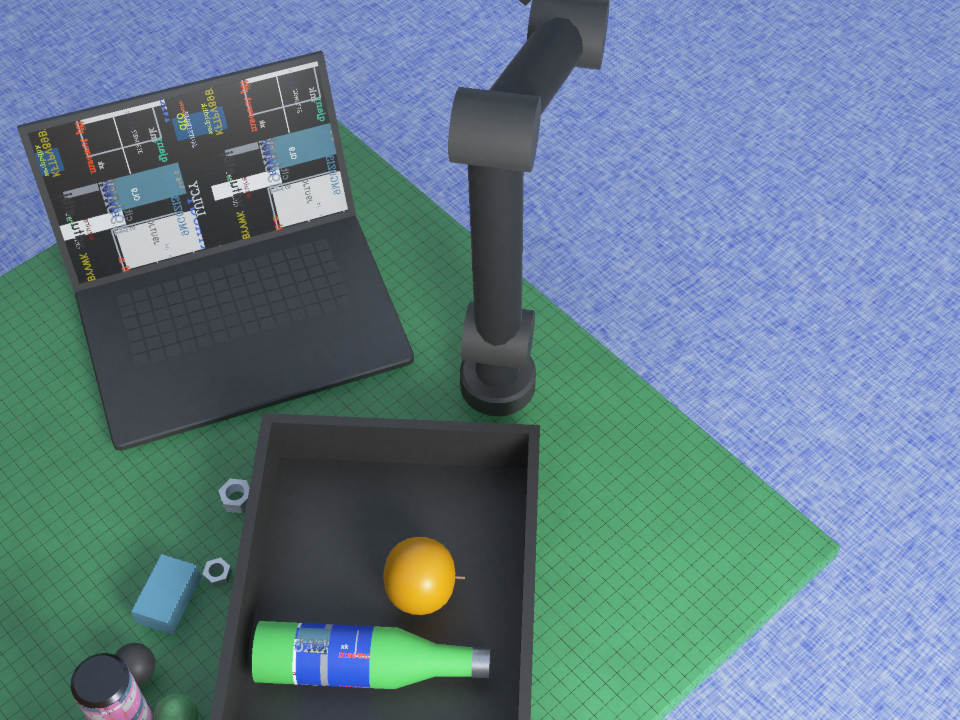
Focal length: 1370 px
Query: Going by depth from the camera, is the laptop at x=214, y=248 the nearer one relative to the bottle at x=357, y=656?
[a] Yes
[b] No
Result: [b] No
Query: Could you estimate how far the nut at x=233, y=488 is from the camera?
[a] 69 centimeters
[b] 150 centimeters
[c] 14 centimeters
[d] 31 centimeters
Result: [b] 150 centimeters
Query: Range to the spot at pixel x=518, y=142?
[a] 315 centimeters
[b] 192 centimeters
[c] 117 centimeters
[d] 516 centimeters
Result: [c] 117 centimeters
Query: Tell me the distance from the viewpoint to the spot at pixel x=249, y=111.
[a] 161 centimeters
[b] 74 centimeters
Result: [a] 161 centimeters
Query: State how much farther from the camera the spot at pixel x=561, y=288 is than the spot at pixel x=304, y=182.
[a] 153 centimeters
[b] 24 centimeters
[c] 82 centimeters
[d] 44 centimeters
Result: [c] 82 centimeters
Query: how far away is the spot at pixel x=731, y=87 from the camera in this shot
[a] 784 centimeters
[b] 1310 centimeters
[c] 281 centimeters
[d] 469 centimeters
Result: [c] 281 centimeters
